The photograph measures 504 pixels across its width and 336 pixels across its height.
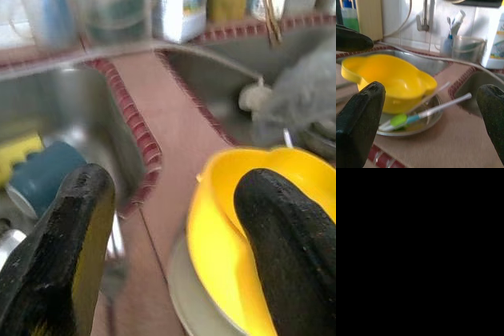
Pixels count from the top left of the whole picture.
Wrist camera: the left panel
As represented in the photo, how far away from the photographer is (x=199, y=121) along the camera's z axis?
0.345 m

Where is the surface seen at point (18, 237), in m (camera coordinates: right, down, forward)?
(-0.103, 0.048, 0.217)

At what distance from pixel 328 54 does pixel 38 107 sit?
49.3 cm

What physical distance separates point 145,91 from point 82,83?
0.436ft

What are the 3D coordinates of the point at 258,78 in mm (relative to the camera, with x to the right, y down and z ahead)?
(166, -166, 603)

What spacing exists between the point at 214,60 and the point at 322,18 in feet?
0.753

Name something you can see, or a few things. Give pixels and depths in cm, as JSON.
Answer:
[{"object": "yellow sponge", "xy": [10, 154], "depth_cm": 50.1}]

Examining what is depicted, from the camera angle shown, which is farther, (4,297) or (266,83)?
(266,83)

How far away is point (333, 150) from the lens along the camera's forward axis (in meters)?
0.532

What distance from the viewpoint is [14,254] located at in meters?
0.066

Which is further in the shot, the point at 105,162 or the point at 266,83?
the point at 266,83

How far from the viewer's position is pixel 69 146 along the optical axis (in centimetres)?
44.2

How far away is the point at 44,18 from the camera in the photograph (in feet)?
1.450

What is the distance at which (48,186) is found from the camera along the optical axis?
0.417 metres

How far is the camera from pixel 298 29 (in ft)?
1.883

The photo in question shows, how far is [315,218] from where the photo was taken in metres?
0.073

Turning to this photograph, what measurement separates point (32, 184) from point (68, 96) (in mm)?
157

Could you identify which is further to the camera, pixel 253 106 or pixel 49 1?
pixel 253 106
